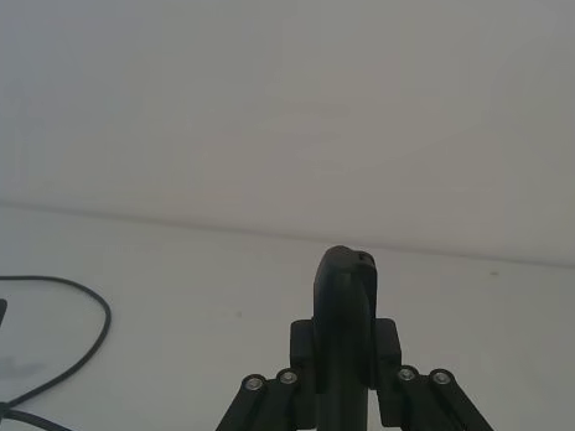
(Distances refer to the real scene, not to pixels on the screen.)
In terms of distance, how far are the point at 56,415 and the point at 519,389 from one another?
14.01 inches

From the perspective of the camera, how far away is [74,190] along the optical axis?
622 mm

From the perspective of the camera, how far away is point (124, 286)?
480mm

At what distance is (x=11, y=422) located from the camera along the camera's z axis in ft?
1.127

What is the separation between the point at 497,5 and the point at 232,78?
0.269 m

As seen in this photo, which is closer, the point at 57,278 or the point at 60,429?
the point at 60,429

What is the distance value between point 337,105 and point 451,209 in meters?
0.179

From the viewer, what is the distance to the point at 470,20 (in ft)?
1.495

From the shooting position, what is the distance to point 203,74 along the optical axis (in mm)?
524

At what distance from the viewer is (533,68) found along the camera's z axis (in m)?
0.466

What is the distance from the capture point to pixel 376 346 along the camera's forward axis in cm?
15.4

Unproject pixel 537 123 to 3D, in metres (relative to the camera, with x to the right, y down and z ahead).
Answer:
(0.259, -0.096, 0.490)

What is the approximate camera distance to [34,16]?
525 mm

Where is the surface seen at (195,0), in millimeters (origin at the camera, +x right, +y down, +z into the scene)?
(-89, -210, 490)

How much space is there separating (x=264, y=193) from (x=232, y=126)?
0.285ft

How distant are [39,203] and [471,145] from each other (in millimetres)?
531

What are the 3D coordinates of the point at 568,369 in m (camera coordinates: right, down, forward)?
(0.243, 0.134, 0.398)

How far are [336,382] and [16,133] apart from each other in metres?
0.575

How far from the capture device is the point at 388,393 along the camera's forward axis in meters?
0.144

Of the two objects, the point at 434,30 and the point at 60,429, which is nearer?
the point at 60,429
